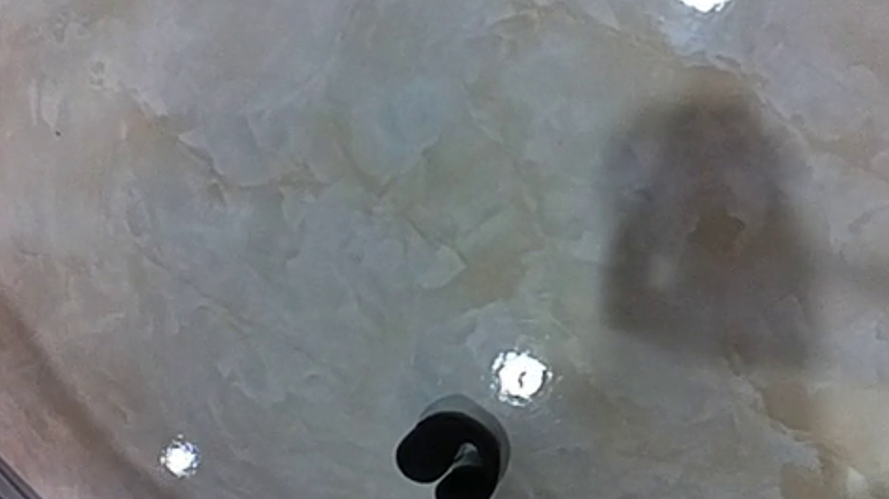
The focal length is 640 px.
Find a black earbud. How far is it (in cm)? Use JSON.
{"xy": [451, 455], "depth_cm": 15.1}
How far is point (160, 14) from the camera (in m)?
0.15
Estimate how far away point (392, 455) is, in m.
0.17
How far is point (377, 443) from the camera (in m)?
0.17
